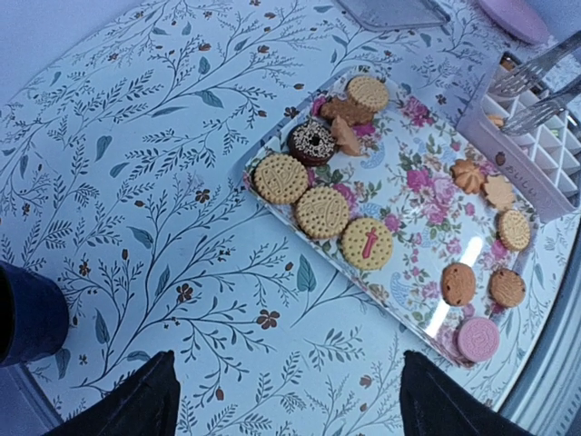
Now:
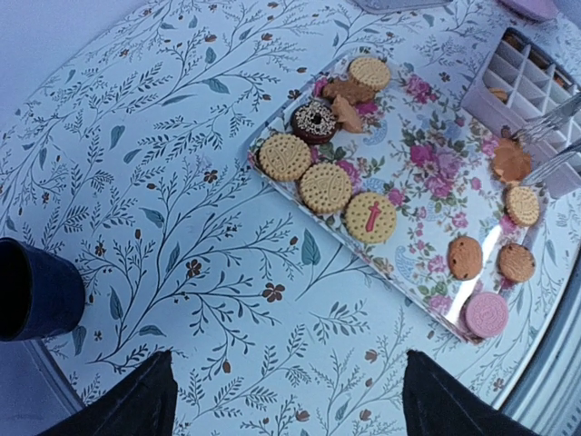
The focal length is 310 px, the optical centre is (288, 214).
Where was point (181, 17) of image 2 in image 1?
[174, 23]
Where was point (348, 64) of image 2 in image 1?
[346, 82]
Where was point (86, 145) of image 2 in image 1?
[70, 155]
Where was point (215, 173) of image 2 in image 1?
[207, 192]
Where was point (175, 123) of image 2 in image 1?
[166, 136]
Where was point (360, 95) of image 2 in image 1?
[359, 117]
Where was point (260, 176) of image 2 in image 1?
[256, 198]
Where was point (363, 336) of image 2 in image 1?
[358, 362]
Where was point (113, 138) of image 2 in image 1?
[98, 149]
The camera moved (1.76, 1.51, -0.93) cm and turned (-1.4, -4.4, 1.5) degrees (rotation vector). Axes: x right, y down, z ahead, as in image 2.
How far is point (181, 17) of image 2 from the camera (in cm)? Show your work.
Match in image 1: (174, 23)
Lens distortion: too large to triangulate
Estimated depth ≈ 36.8 cm
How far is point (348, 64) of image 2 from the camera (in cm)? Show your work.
Match in image 1: (346, 82)
Lens distortion: too large to triangulate
Estimated depth ≈ 33.5 cm
